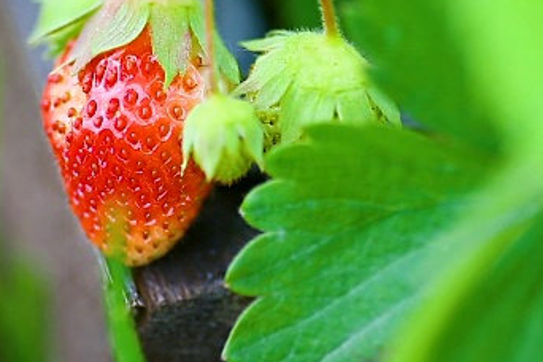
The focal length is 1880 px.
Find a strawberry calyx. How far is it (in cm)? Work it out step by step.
Position in the image: (162, 26)
Edge pixels: (88, 21), (229, 51)
Span in pixels = sqrt((229 - 88)**2 + (51 - 21)**2) = 144 px
True span ~ 1.9 cm
Depth = focal length * true span / span in pixels = 1880 * 1.9 / 144 = 24.8 cm
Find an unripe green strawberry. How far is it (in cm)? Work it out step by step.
Position in the image: (310, 84)
Edge pixels: (250, 73), (396, 107)
Span in pixels = sqrt((396 - 250)**2 + (107 - 73)**2) = 150 px
True span ~ 1.9 cm
Depth = focal length * true span / span in pixels = 1880 * 1.9 / 150 = 23.8 cm
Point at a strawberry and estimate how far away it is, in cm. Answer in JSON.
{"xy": [130, 123], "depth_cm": 24.9}
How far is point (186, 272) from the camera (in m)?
0.26
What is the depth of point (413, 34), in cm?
24.2
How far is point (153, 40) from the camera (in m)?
0.25
